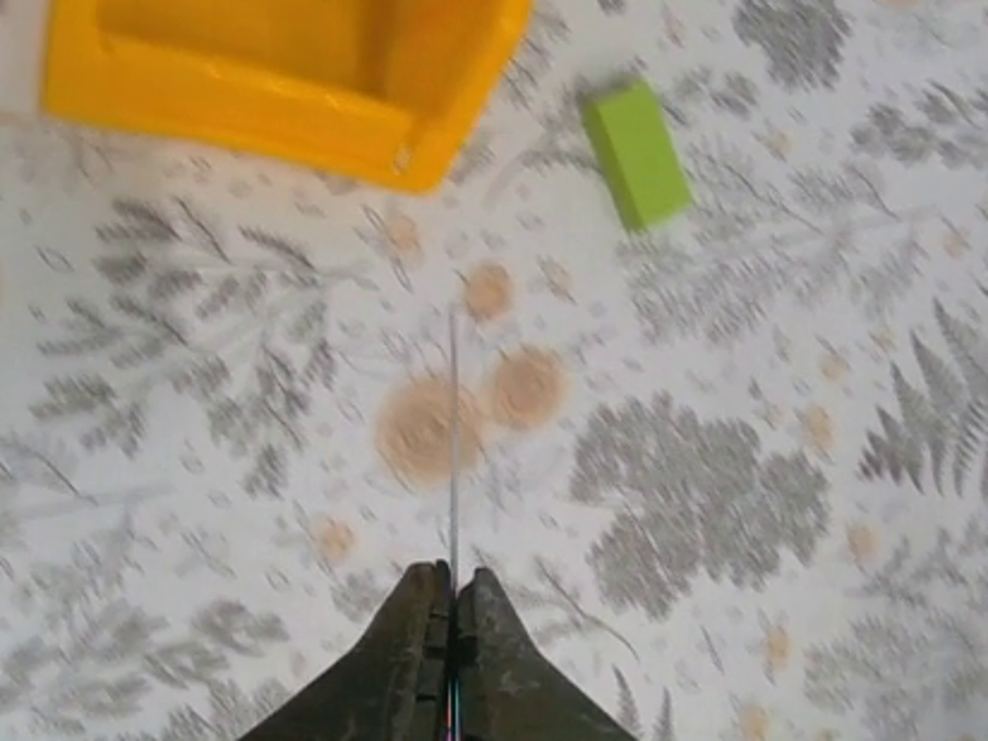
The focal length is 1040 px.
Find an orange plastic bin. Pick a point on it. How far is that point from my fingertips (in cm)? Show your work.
Where the fingertips would meet: pixel (450, 585), depth ~ 14.9 cm
Orange plastic bin: pixel (286, 1), depth ~ 33.4 cm
Forward = object depth - fingertip depth = 33.4 - 14.9 = 18.5 cm
Right of the fingertips ~ -5.6 cm
Down from the fingertips ~ -16.6 cm
Distance = sqrt(forward**2 + right**2 + down**2) = sqrt(18.5**2 + (-5.6)**2 + (-16.6)**2) = 25.5 cm
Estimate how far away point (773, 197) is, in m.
0.422
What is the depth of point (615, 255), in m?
0.395
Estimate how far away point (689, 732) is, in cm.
43.1
